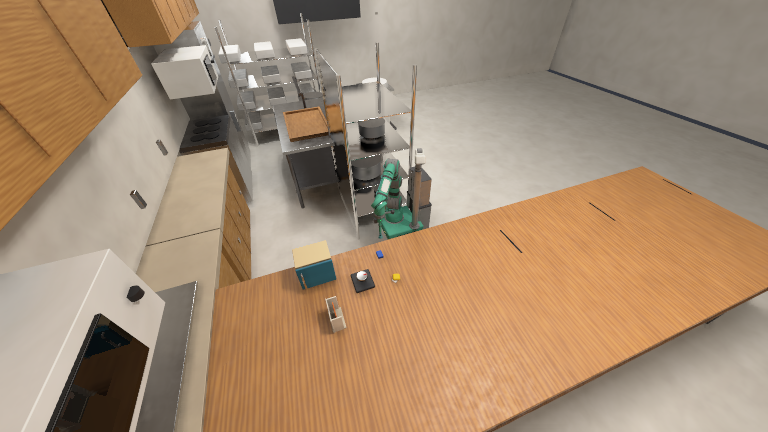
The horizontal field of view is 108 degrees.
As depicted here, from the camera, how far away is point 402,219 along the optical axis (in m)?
2.452

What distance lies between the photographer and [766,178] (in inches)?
161.55

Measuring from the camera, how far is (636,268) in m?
1.886

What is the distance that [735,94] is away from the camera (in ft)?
16.367

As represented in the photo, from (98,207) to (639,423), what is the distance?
3935 millimetres

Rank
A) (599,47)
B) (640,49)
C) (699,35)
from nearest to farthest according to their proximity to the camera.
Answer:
(699,35) < (640,49) < (599,47)

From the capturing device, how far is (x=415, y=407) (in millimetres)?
1334

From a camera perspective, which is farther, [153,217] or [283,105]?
[283,105]

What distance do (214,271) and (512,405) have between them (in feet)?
6.365

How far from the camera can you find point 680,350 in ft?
7.797

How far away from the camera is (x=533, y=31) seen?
7.227m

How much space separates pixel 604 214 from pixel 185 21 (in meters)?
4.951

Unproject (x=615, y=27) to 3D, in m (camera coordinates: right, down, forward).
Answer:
(5.295, -4.312, 6.430)

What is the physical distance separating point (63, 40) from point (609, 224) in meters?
3.448

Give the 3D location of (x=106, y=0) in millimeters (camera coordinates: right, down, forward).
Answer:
(-2367, -1838, 2398)

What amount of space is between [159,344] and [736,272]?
356.7 cm

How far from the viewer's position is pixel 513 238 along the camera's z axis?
2.112 m

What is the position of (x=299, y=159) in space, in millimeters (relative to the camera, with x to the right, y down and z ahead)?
(-1264, -845, 4205)

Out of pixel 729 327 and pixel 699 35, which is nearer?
pixel 729 327

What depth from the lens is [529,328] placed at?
1602 millimetres

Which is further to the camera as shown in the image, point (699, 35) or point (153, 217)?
point (699, 35)

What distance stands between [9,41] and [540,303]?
2.660 m

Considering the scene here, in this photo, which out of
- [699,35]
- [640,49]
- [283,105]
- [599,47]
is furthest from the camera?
[599,47]
